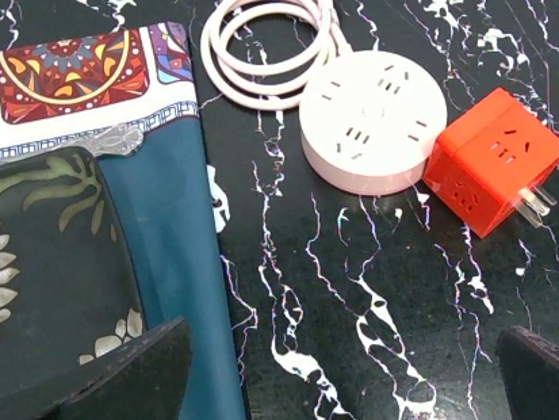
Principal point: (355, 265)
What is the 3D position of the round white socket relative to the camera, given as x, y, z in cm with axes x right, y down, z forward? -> 1.2, -10.4, 35.6
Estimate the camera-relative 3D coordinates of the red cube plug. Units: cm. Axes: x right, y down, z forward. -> 8.2, -6.3, 31.2
